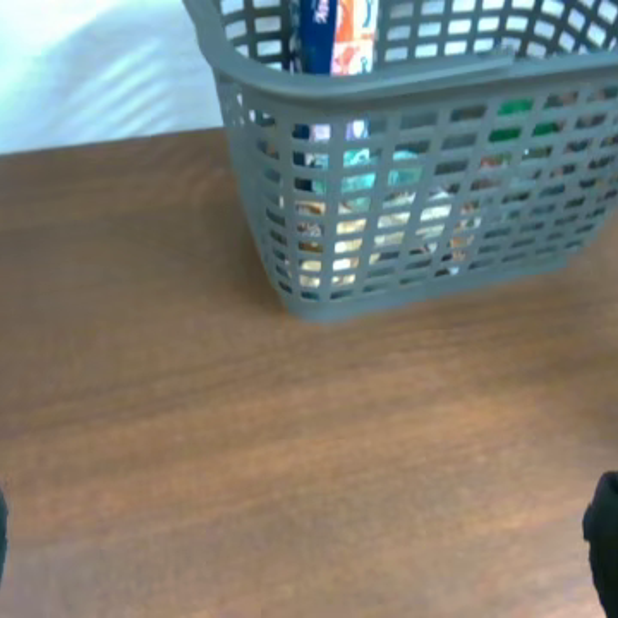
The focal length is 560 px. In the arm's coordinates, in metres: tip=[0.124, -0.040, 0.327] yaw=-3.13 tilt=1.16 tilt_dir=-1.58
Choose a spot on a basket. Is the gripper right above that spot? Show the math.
Basket: pixel (466, 174)
Spot straight below the gripper: below the image
Gap right in the image: about 0.116 m
Gap up in the image: about 0.308 m
Image right, in the arm's axes = (cos(yaw), sin(yaw)) = (cos(-3.13), sin(-3.13)) = (-1.000, -0.012)
Image up, in the arm's axes = (-sin(yaw), cos(yaw)) = (0.012, -1.000)
Move = gap right * image right + gap up * image up = 0.116 * (-1.000, -0.012) + 0.308 * (0.012, -1.000) = (-0.112, -0.309) m
New position = tip + move = (0.124, -0.040) + (-0.112, -0.309) = (0.012, -0.349) m
Length of the move = sqrt((-0.112)^2 + (-0.309)^2) = 0.329 m
Lined up (within 0.02 m)? 0.329 >= 0.02, so no
